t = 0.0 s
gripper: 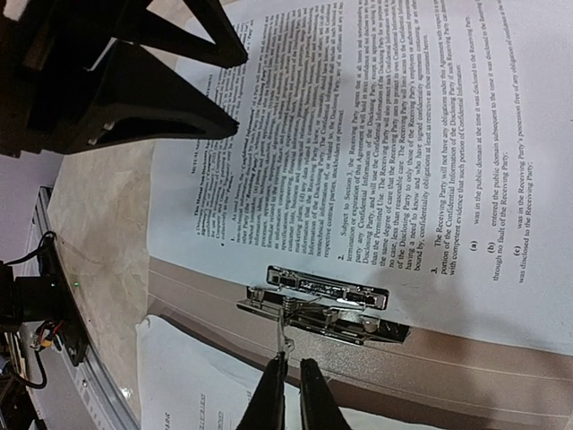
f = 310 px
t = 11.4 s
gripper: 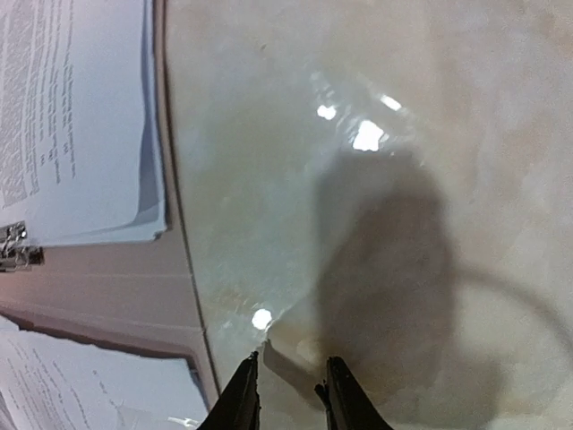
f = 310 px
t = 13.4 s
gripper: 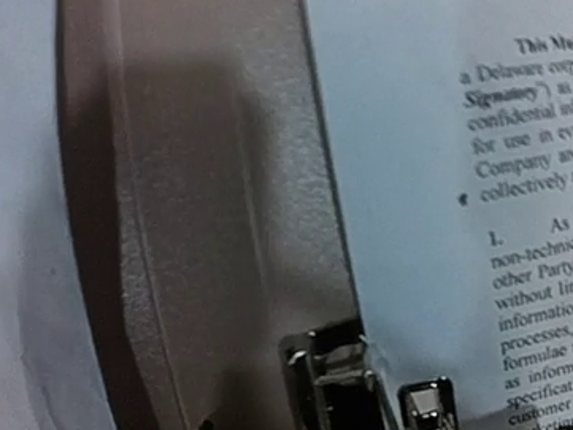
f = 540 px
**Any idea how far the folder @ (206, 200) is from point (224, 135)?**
1.2 cm.

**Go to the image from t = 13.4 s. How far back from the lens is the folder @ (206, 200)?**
9.9 cm.

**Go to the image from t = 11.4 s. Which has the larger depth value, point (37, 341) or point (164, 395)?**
Point (37, 341).

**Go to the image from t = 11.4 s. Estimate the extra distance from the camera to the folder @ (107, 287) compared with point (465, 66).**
4.5 cm.

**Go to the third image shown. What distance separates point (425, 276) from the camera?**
10.0 cm.

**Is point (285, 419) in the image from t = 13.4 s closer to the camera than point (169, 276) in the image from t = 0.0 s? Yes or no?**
Yes.

